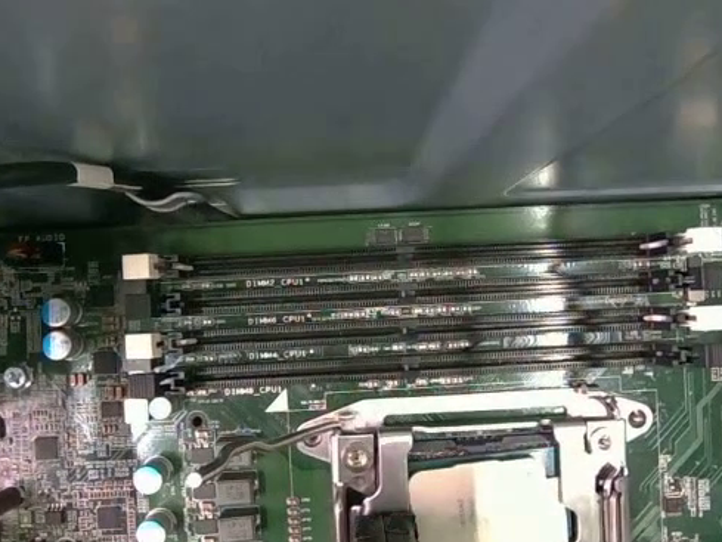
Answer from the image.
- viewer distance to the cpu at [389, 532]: 0.141 m
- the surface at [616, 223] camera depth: 0.170 m
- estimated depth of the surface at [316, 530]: 0.163 m
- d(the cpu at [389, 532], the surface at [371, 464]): 0.022 m
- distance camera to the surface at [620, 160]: 0.131 m
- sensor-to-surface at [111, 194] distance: 0.136 m
